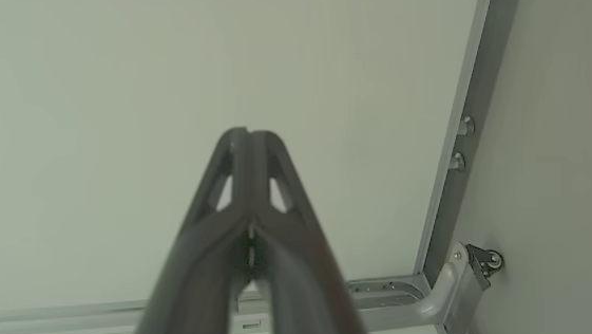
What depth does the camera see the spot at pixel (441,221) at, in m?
roughly 1.236 m
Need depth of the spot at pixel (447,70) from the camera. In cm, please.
roughly 91.7 cm
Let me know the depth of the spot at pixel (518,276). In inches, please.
roughly 38.4 in
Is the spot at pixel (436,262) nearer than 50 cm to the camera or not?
no
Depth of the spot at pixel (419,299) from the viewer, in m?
roughly 1.219 m
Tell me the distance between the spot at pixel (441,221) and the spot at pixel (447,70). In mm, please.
roughly 438 mm
